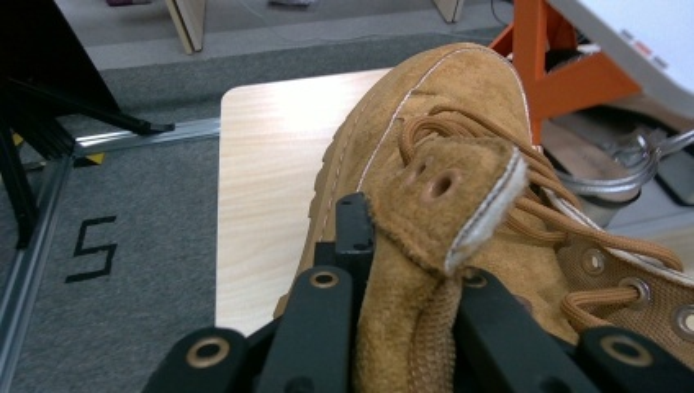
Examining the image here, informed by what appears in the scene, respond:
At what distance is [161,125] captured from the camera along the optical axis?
4.143 ft

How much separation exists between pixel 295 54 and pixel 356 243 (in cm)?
161.3

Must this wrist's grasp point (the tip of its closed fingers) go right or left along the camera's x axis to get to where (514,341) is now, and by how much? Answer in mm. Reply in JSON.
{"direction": "right", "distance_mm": 18}

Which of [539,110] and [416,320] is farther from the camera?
[539,110]

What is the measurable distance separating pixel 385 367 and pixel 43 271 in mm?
1269

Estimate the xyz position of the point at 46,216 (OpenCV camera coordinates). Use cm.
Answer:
(-91.4, 6.1, 107.4)

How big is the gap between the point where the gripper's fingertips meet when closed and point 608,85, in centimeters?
20.3

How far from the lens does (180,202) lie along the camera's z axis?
111.2 centimetres

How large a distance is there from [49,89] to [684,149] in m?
1.433

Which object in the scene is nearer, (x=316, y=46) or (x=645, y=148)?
(x=645, y=148)

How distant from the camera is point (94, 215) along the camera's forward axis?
1.090 metres

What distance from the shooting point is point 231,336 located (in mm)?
61

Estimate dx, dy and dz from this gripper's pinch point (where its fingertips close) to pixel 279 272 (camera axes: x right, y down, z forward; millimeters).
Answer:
(-67, 58, 192)

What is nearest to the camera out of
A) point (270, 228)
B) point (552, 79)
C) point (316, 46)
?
point (552, 79)

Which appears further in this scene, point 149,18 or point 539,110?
point 149,18

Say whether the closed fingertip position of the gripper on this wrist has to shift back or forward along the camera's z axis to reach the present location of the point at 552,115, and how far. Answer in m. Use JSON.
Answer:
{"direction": "forward", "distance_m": 0.154}

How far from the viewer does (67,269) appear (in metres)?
0.989

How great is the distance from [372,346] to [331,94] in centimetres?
40.3

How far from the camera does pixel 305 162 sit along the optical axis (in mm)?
376

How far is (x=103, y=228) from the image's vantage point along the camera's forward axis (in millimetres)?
1063

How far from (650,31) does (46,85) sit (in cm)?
139.2

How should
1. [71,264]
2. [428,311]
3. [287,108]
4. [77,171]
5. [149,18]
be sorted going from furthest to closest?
[149,18] → [77,171] → [71,264] → [287,108] → [428,311]

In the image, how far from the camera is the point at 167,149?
123.3 centimetres

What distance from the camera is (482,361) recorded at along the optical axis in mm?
58

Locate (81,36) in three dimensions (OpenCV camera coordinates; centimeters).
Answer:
(-124.2, -74.9, 164.8)

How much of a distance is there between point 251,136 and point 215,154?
2.947 ft

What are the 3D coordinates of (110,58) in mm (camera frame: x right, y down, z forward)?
(-1039, -611, 1551)
